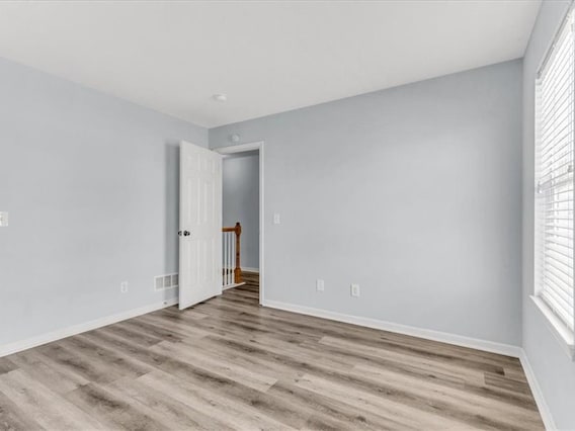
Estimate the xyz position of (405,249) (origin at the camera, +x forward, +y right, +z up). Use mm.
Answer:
(3165, 1173, -339)

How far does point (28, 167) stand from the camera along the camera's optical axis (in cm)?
267

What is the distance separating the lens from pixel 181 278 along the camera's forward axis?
385 centimetres

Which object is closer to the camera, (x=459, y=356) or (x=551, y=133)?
(x=551, y=133)

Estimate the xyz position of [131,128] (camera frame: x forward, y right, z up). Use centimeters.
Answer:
(357, -183, 101)

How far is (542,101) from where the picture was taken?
2150 millimetres

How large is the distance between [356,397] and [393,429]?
0.33 metres

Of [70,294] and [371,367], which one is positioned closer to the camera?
[371,367]

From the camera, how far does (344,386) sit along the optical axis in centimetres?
214

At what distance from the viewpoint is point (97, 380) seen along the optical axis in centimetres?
215

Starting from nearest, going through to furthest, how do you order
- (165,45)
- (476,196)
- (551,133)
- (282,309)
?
(551,133) < (165,45) < (476,196) < (282,309)

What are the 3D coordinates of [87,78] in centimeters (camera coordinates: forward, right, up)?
(294, -194, 133)

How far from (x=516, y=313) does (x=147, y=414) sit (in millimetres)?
2883

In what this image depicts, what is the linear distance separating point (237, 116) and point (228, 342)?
2.80m

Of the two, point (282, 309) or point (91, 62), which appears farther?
point (282, 309)

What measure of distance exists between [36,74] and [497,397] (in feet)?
14.5

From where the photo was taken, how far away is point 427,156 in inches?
120

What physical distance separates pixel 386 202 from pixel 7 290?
11.6 feet

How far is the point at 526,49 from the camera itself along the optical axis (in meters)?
2.49

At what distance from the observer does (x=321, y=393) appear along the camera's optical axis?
2065 mm

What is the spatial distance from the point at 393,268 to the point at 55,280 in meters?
3.28

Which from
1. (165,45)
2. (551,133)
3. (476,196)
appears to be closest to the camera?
(551,133)

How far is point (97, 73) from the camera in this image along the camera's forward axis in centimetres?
284
